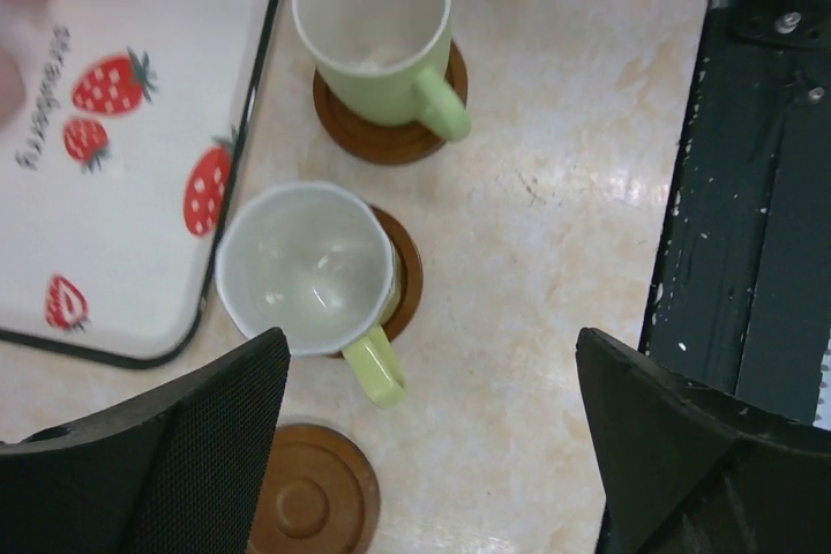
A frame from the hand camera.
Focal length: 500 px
* **the strawberry-print tray at (82, 195) lateral position vs fingertips:** left by 26cm
* **forward reach from the fingertips to the light green cup at (377, 40):** 23cm
* **the light green cup at (377, 40) left or right of hand:** left
